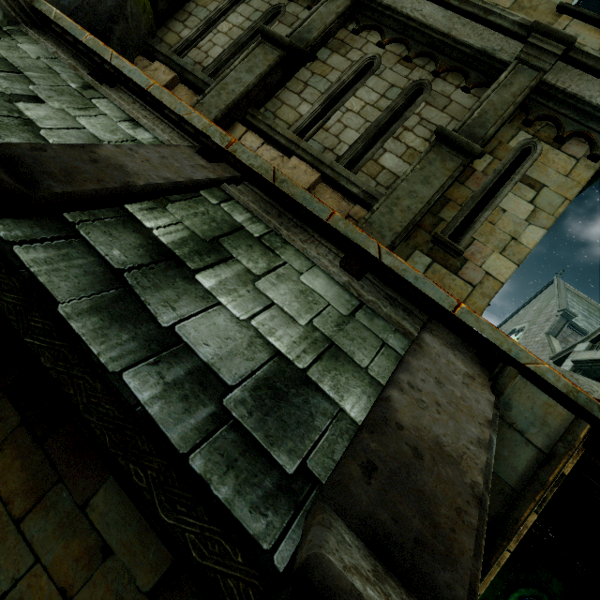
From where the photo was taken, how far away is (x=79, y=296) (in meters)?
1.60

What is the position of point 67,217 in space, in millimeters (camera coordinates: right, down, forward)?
(-1529, -547, 1977)

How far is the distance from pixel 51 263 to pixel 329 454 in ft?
6.02

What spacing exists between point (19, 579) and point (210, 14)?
8702 millimetres

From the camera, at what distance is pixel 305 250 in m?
2.60

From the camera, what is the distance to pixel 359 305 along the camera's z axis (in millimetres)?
2373

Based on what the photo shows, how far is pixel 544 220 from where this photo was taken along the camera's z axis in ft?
14.3

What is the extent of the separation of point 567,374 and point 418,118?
14.7 feet

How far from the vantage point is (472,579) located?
122 centimetres

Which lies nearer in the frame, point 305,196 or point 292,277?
point 292,277

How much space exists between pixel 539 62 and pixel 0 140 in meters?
6.80

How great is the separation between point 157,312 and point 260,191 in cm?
184

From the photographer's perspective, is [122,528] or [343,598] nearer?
[343,598]

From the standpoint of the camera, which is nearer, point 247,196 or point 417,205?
point 247,196

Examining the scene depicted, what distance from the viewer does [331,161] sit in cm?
477

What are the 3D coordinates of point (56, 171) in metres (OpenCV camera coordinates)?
(-1.64, -0.87, 2.02)

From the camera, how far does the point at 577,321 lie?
24609 mm

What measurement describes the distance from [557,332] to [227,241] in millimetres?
29162

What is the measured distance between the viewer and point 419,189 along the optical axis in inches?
163

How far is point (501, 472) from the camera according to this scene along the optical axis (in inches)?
80.1

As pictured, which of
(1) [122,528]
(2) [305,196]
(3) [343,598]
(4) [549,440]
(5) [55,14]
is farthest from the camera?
(5) [55,14]

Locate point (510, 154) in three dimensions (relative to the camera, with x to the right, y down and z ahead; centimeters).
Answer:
(325, -225, 464)

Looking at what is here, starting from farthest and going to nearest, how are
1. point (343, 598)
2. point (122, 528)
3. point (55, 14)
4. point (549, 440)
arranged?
1. point (55, 14)
2. point (549, 440)
3. point (122, 528)
4. point (343, 598)
